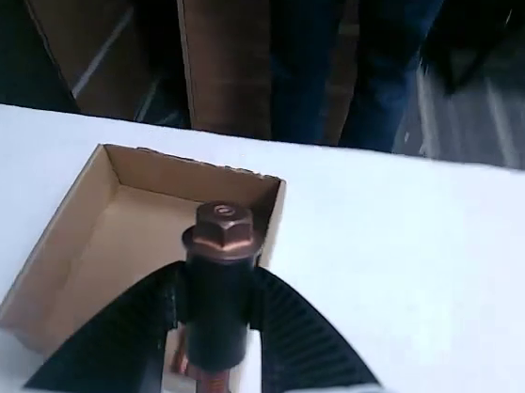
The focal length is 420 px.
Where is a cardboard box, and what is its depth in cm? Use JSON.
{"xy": [120, 221], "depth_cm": 35.7}
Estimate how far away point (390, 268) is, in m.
0.327
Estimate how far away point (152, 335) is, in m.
0.100
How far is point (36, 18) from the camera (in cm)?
105.7
